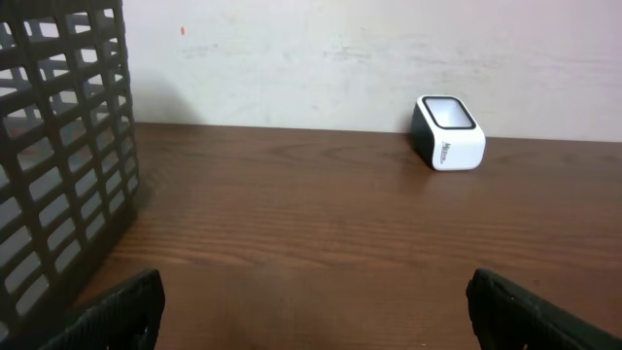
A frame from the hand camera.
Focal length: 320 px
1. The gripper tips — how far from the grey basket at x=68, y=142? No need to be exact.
I estimate 10 inches.
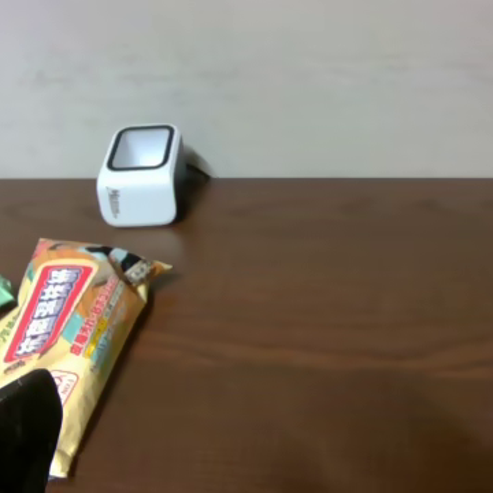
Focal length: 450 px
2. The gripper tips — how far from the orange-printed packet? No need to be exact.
I estimate 10 inches.
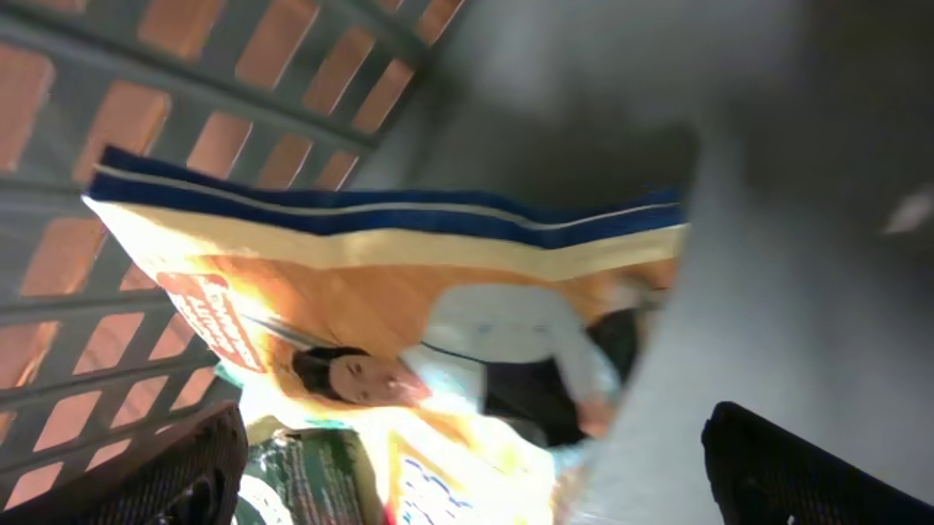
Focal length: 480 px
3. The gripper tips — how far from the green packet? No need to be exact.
I estimate 3 inches.
